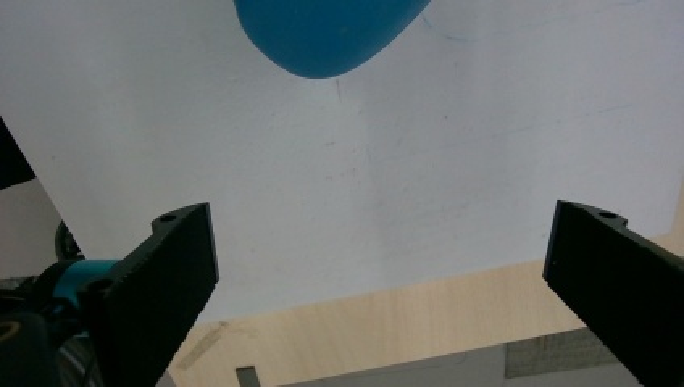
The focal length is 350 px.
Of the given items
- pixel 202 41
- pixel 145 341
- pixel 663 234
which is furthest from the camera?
pixel 663 234

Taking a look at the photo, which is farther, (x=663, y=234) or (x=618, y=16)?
(x=663, y=234)

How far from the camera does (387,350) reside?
13.81 inches

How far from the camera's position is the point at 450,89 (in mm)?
251

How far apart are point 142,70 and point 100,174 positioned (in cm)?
9.1

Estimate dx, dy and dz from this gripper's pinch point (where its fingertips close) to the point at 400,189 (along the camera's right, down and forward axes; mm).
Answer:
(38, -9, 167)

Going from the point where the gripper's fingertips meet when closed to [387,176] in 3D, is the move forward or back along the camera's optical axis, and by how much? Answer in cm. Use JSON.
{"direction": "forward", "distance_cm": 16.3}

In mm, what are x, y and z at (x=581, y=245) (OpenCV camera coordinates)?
(58, 13, 84)

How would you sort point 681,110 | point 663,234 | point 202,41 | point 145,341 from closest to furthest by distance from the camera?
1. point 145,341
2. point 202,41
3. point 681,110
4. point 663,234

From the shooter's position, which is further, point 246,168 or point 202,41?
point 246,168

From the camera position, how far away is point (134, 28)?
230 mm

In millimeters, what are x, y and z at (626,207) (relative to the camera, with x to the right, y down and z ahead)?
(239, 12, 291)

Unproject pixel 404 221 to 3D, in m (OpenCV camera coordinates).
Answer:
(0.052, 0.024, 0.291)

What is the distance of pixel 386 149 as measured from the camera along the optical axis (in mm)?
267

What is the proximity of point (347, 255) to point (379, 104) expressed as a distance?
12.9 cm

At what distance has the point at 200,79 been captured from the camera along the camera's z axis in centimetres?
24.4

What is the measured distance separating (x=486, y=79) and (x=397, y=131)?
7.2 centimetres

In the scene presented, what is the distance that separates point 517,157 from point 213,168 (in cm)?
23.5

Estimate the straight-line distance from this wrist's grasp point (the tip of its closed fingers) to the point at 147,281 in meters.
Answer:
0.065

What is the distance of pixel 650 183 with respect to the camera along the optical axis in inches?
11.14

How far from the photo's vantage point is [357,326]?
0.337m

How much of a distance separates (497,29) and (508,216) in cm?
14.6

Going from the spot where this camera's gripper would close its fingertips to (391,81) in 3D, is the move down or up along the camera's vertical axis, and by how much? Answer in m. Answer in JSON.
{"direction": "up", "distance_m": 0.086}

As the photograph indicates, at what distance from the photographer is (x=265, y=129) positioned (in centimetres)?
25.9

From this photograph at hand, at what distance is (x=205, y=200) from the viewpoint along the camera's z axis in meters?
0.278

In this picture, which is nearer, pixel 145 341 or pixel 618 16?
pixel 145 341

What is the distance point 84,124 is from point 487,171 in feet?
1.002
